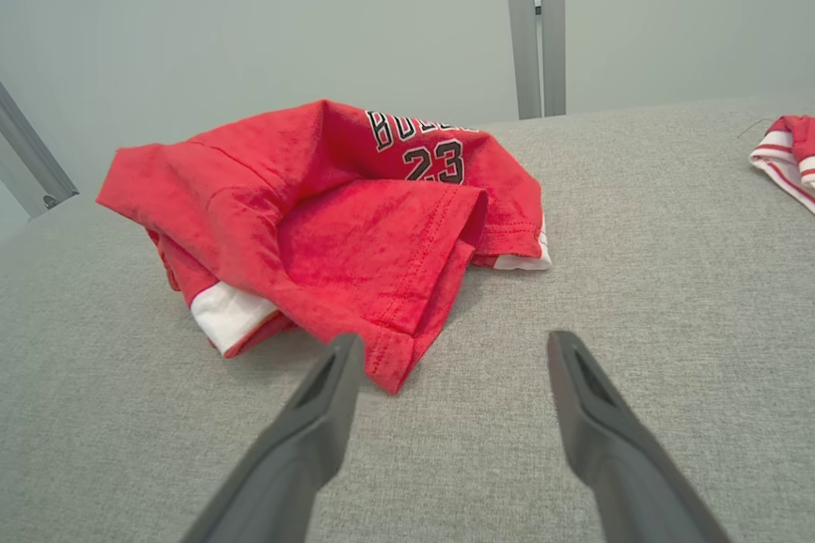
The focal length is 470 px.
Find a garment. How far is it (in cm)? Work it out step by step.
Position in the image: (322, 209)
Edges: (99, 194), (466, 267)
Size in pixels = sqrt((466 - 99)^2 + (267 - 194)^2) = 374 px
True size ≈ 19.6 cm
Distance from the camera = focal length * true size / size in pixels = 470 * 19.6 / 374 = 24.6 cm
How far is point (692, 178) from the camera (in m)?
0.301
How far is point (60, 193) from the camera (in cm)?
96.3
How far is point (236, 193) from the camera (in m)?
0.215
